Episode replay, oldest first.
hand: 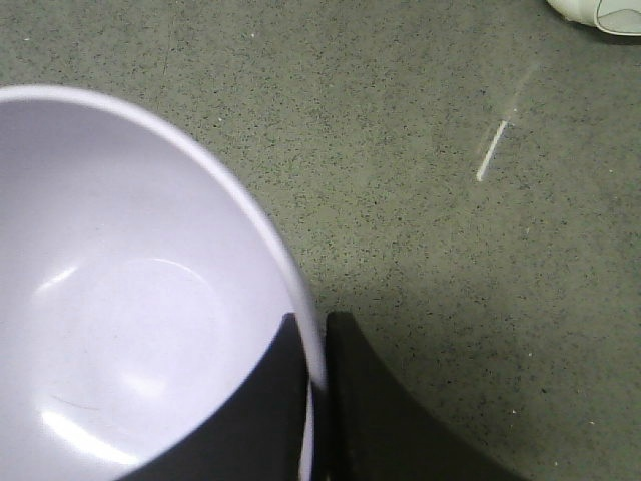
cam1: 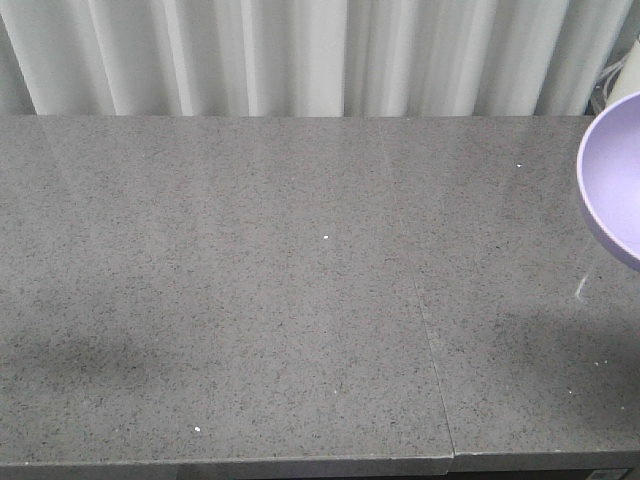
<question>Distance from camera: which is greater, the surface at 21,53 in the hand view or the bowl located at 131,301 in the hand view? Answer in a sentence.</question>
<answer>The farther one is the surface at 21,53 in the hand view.</answer>
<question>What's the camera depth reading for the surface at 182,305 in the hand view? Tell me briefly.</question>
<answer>About 16.1 cm.</answer>
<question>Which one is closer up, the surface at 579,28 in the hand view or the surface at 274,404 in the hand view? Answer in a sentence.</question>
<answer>That's the surface at 274,404 in the hand view.</answer>
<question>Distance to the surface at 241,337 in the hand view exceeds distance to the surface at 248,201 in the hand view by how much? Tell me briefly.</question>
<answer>4.1 cm.</answer>
